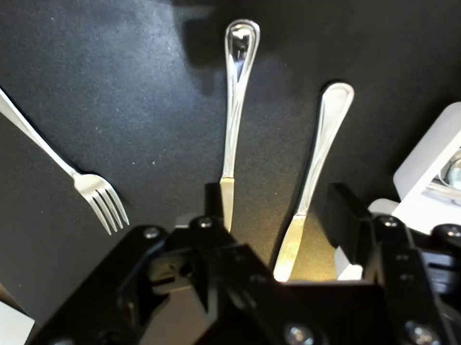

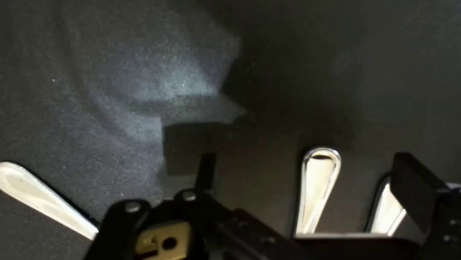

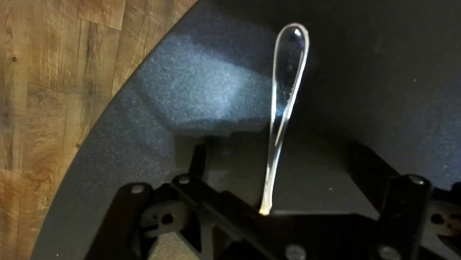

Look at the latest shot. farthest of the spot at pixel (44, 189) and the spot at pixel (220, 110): the spot at pixel (44, 189)
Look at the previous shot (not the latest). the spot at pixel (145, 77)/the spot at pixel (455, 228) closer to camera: the spot at pixel (455, 228)
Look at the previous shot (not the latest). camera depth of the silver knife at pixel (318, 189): 19 cm
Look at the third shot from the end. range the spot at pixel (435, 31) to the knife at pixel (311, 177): 13 cm
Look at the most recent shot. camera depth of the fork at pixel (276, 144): 16 cm
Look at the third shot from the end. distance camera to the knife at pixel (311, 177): 29 cm
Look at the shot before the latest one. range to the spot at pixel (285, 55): 17 cm
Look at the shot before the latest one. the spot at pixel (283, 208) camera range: 19 cm
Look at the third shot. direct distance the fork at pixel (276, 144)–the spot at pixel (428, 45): 10 cm
